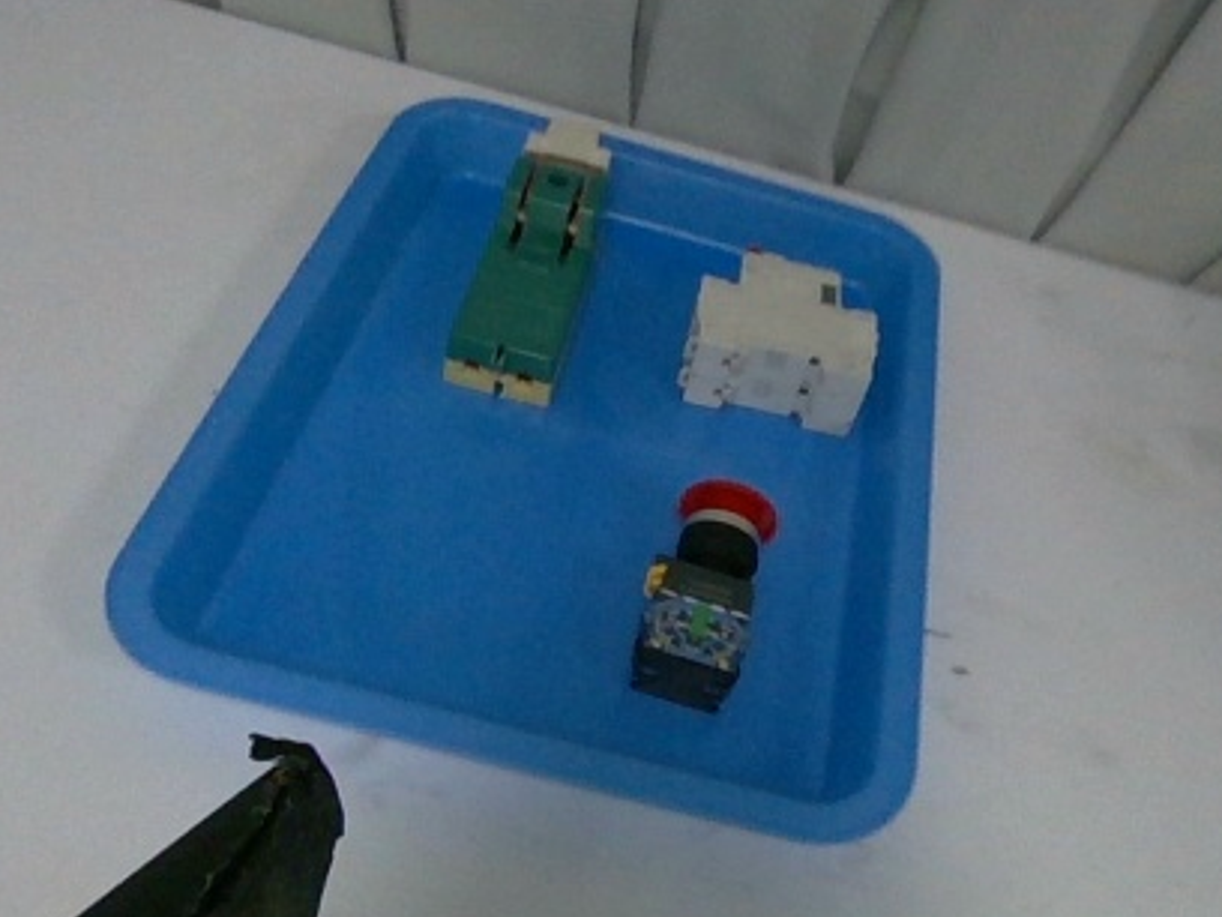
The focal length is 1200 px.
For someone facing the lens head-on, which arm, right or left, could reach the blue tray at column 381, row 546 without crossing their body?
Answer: Right.
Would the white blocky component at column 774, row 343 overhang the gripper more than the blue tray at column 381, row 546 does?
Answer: No.
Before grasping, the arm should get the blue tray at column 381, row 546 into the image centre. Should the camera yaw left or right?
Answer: Left.
